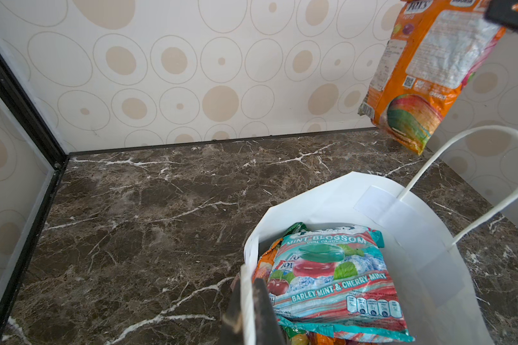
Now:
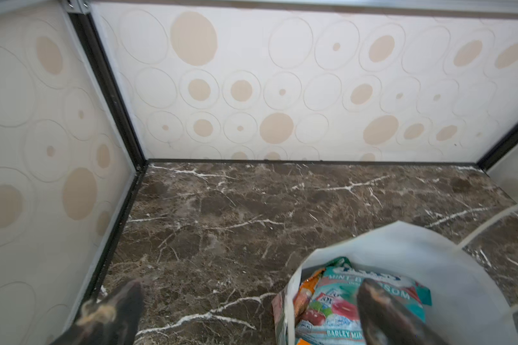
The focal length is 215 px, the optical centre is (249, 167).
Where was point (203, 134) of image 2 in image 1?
[135, 117]
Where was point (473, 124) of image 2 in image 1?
hidden
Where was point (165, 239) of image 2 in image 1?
[98, 243]
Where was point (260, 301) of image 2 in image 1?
[217, 288]
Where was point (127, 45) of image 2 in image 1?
out of view
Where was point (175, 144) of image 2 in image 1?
[102, 131]
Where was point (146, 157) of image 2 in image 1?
[66, 150]
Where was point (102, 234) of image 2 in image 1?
[9, 253]
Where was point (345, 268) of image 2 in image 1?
[302, 232]
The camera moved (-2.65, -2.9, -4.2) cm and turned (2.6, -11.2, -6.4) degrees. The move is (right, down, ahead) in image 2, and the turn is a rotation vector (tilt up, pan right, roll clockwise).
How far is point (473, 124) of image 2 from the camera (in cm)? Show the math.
Same point in image 1: hidden, so can't triangulate
Depth ≈ 67.6 cm
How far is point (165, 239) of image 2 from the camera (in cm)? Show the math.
Same point in image 1: (98, 243)
Lens distortion: small
Without the rotation = (98, 243) rotated by (-2.6, 11.2, 6.4) degrees = (145, 232)
Shift in x = 145 − 165 = -20 px
Pixels from centre = 145 − 249 = -104 px
Depth = (focal length × move right − pixels from centre × move ahead) / shift = (215 × (-2.65) − (-104) × (-4.2)) / (-20) = (-569.75 − 436.8) / (-20) = -1006.55 / (-20) = 50.3 cm
